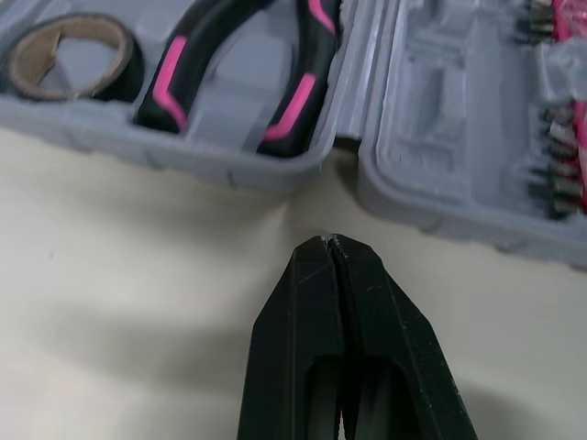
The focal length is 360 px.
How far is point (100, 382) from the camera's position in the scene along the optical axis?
0.093m

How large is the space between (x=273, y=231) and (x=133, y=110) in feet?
0.208

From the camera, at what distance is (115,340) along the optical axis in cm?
9.8

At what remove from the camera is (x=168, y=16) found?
14.0cm

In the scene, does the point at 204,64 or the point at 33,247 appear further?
the point at 204,64

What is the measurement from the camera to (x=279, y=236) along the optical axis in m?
0.111

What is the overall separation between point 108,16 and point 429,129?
123mm

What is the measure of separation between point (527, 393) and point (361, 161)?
77 millimetres

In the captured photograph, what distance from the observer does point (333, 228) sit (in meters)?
0.112

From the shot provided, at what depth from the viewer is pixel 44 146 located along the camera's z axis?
12.2 cm

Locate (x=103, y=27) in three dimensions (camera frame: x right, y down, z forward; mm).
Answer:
(-70, -71, 131)

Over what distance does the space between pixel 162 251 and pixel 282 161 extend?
45 millimetres

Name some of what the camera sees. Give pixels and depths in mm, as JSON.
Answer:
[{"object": "pink-handled pliers", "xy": [299, 91], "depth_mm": 114}]

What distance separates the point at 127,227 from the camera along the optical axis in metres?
0.111

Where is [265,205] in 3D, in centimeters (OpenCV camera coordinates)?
(-0.9, -0.4, 11.5)

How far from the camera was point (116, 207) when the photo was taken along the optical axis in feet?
0.373

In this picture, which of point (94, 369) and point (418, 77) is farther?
point (418, 77)

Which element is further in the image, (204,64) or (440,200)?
(204,64)
